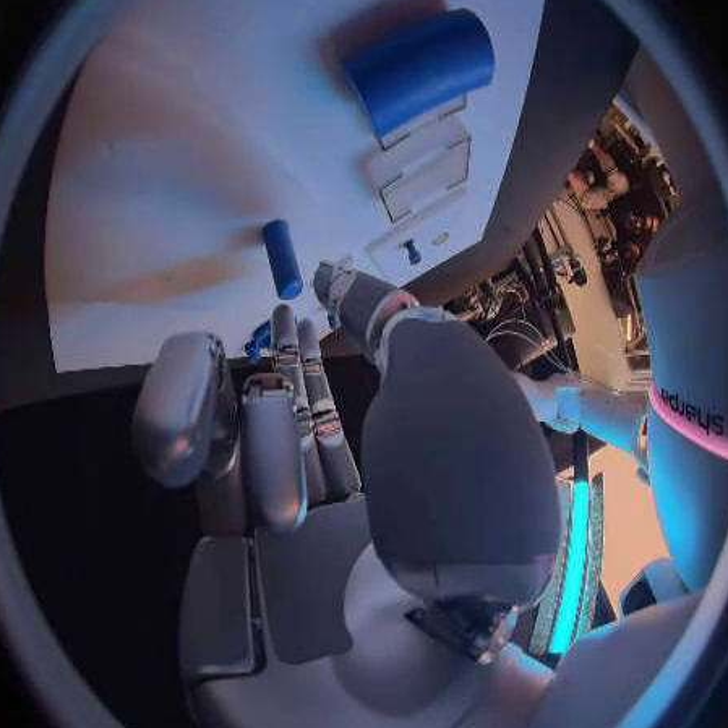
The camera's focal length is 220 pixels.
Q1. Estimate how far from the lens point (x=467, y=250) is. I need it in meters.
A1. 0.334 m or so.

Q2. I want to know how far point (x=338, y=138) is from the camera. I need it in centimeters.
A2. Approximately 9.8 cm.

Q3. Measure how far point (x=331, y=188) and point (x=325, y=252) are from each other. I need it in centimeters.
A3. It comes to 6.1 cm.

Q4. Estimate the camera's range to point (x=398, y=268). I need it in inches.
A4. Close to 11.0 in.

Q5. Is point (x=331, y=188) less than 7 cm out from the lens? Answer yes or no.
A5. no

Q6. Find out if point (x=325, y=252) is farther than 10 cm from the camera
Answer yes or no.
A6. yes

